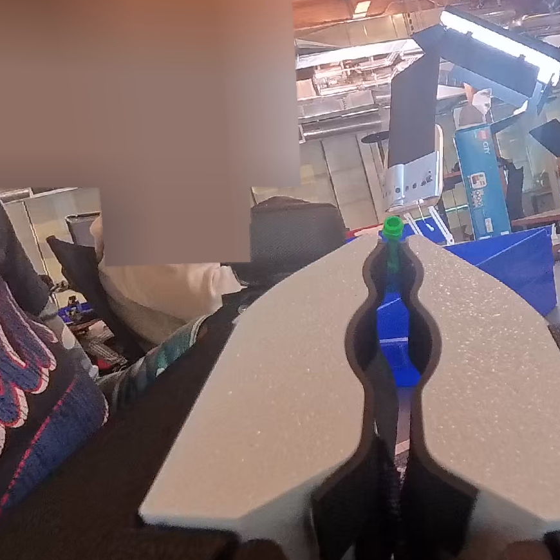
From where this photo was taken, how far away is the spot at pixel (91, 447)? No need to be exact.

About 8 cm

What depth does the camera see the spot at pixel (420, 119) at? No need to be exact.

About 147 cm

What distance is the spot at pixel (53, 273) from the camera at? No need to be exact.

About 359 cm

What is the direct line distance between the spot at pixel (90, 398) and the spot at pixel (53, 273)? No need to be exact.

About 345 cm

What is the Euclidean distance between the spot at pixel (91, 447) and the spot at pixel (504, 198)? No need to be exact.

About 103 cm

What is the depth value of the spot at pixel (90, 398)? No need to be exact.

About 34 cm

Is the spot at pixel (381, 539) nearer the camera than the spot at pixel (504, 198) is? Reply YES or NO.

YES

what is distance of the spot at pixel (311, 559) to the camera
No need to be exact.

About 7 cm

